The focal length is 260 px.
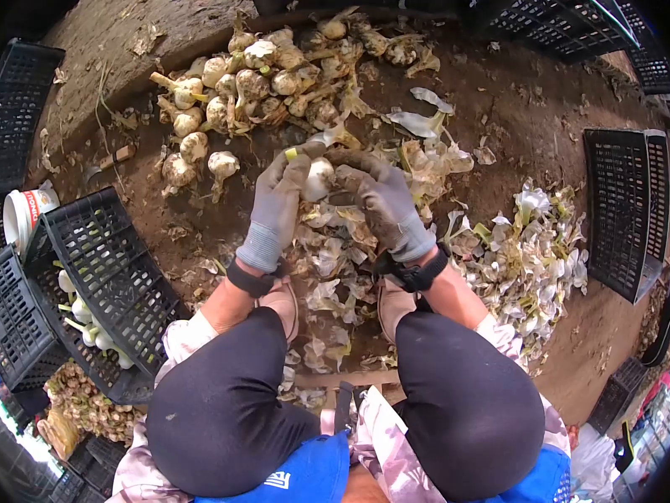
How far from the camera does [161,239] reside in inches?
19.21

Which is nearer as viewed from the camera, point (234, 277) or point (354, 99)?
point (234, 277)

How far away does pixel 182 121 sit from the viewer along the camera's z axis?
1.111 ft

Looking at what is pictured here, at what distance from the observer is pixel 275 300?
480 mm

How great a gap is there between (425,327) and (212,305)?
26.1 cm

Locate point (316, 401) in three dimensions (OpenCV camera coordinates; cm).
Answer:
(-4.4, 38.0, 57.4)

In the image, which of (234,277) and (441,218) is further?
(441,218)

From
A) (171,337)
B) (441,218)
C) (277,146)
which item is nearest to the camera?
(171,337)

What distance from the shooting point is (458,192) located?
456 millimetres

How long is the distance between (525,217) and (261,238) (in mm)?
546

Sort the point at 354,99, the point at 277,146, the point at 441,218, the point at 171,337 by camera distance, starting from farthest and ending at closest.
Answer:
the point at 441,218
the point at 277,146
the point at 354,99
the point at 171,337

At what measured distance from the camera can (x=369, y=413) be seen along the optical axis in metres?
0.186

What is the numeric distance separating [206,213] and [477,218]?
55.6cm

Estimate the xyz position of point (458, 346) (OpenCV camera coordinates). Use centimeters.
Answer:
(10.6, 8.0, 19.1)

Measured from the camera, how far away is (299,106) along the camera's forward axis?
1.150 feet

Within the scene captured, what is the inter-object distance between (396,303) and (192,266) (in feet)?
1.466

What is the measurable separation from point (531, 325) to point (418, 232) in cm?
46.2

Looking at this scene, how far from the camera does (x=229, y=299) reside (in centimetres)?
28.1

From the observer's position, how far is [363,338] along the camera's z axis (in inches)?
22.02

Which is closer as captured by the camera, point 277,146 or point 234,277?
point 234,277

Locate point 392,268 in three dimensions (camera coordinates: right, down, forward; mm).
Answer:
(77, 22, 335)

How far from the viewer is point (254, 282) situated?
0.292 meters

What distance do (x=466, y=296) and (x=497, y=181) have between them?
0.306 metres
